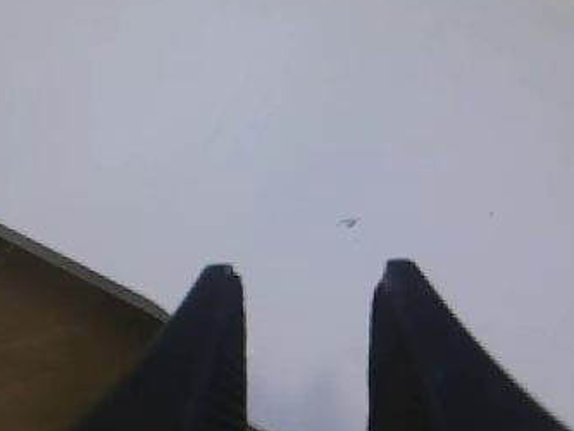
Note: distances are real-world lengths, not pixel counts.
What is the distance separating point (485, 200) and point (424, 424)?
316 mm

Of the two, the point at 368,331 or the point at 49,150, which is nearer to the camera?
the point at 368,331

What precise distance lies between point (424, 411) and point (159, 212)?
1.042 ft

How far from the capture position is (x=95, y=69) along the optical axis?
43.8cm

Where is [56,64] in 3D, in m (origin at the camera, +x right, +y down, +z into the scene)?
(-0.121, -0.079, 0.441)

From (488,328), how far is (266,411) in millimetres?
97

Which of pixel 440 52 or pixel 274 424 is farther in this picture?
pixel 440 52

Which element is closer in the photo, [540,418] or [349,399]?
[540,418]

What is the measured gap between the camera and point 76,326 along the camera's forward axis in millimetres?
1306

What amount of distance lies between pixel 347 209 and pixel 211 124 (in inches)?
3.24

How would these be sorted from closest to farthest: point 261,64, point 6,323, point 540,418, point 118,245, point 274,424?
1. point 540,418
2. point 274,424
3. point 118,245
4. point 261,64
5. point 6,323

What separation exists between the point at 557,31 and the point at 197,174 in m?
0.21

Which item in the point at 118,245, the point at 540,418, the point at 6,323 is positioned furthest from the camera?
the point at 6,323

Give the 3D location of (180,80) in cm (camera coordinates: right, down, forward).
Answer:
(-5.5, -7.0, 43.3)

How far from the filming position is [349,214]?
389mm

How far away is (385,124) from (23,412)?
0.98 m

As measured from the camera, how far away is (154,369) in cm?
9.1

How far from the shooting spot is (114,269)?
0.38m

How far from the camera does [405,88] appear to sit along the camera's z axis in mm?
425

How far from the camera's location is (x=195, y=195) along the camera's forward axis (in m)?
0.40

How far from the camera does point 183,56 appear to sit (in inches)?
17.36

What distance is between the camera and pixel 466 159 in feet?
1.32

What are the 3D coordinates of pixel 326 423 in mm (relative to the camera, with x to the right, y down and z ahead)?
(16, 80, 343)
